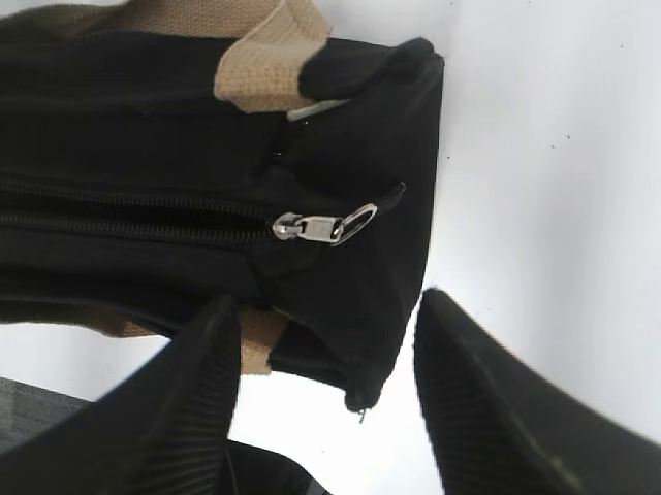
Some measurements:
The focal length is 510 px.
the black bag at (155, 200) left or right of hand = Left
gripper advance to level with the black bag at (155, 200) = 4.5 cm
Cam-frame TCP up/down to face the black bag at (155, 200) = Up
